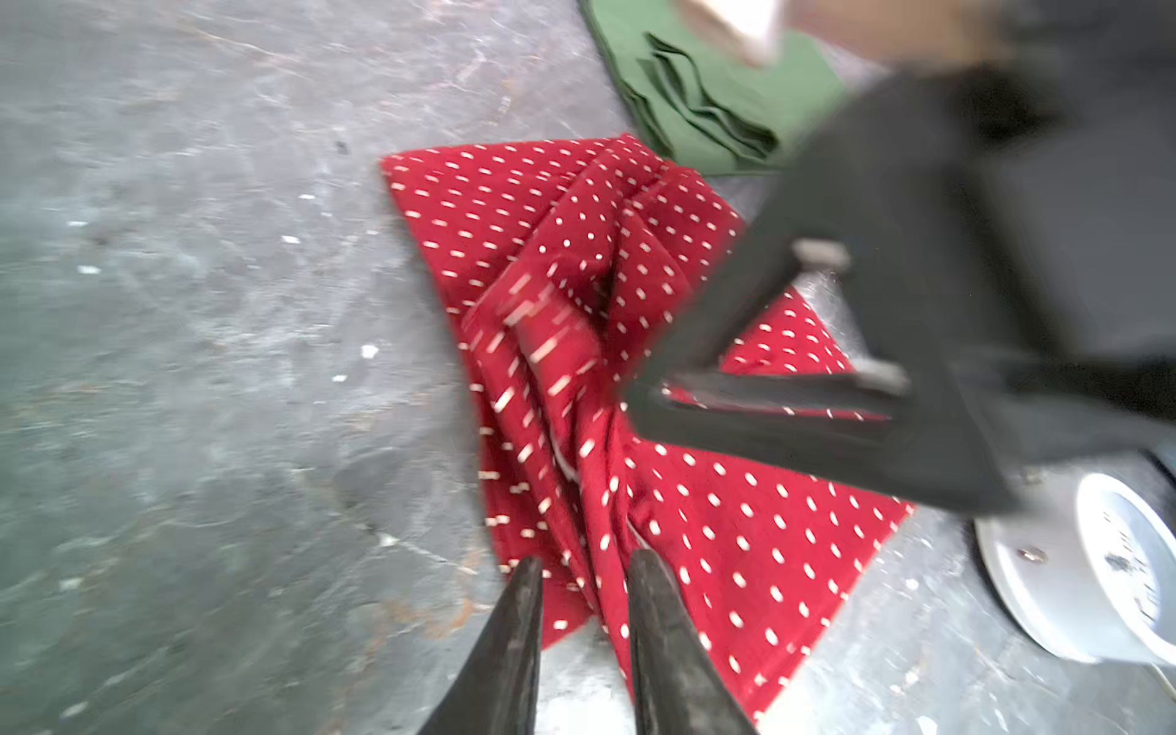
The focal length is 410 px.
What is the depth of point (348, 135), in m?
0.24
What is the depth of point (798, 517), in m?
0.19
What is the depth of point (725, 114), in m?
0.32
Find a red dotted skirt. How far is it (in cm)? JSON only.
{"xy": [733, 522], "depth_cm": 17.9}
